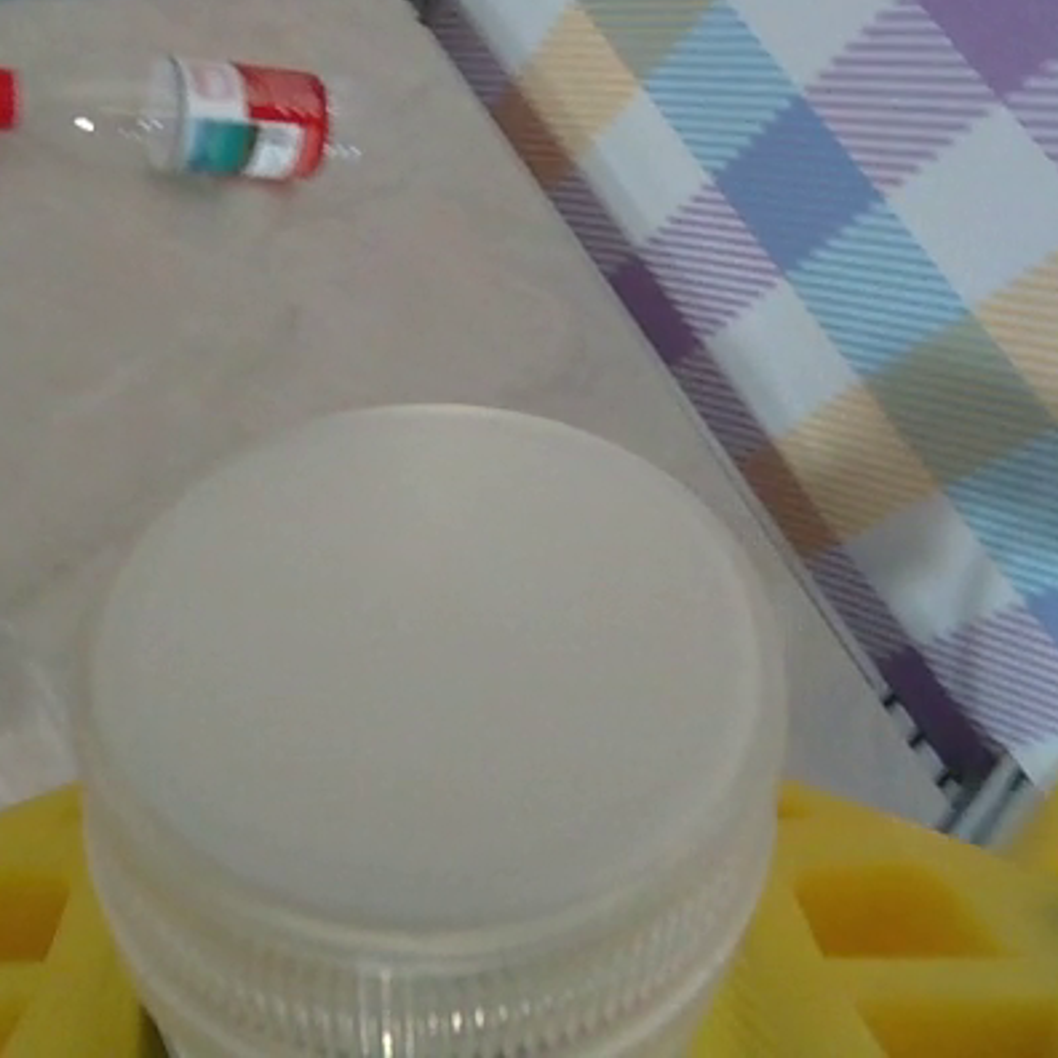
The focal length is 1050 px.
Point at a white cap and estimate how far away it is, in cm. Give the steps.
Location: (431, 709)
Edges: (84, 732), (781, 732)
Apparent size = 781 - 84 = 697 px
Actual size: about 3.9 cm
Distance from the camera = focal length * actual size / apparent size = 1050 * 3.9 / 697 = 5.9 cm
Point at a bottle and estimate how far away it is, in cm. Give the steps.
Location: (201, 116)
Edges: (149, 163), (158, 59)
Apparent size = sqrt((158 - 149)^2 + (163 - 59)^2) = 104 px
Actual size: about 5.8 cm
Distance from the camera = focal length * actual size / apparent size = 1050 * 5.8 / 104 = 58.6 cm
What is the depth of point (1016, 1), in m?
0.58
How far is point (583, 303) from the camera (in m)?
0.73
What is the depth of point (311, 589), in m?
0.06
